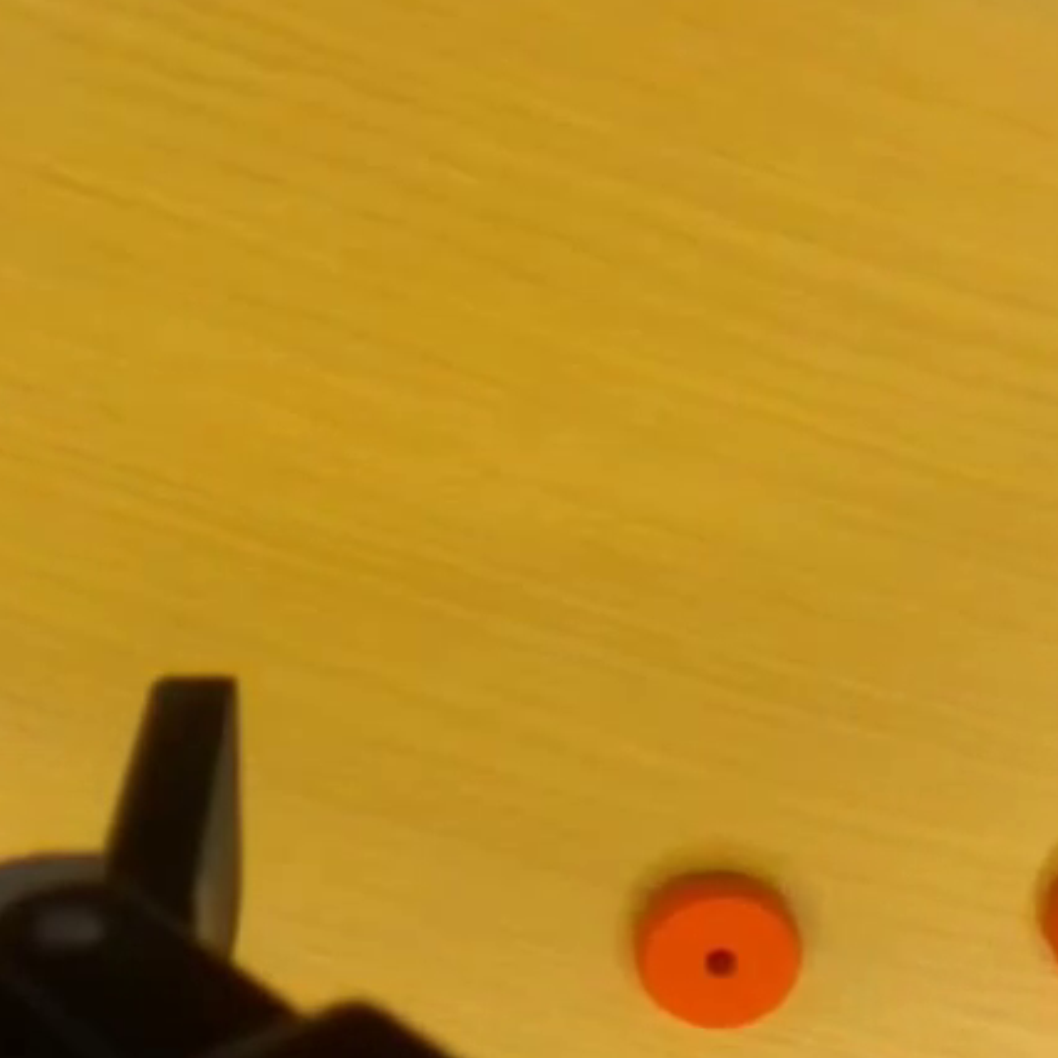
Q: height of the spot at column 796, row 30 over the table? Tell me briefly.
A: The spot at column 796, row 30 is 0 mm above the table.
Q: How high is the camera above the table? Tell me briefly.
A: The lens's height over the table is 372 mm.
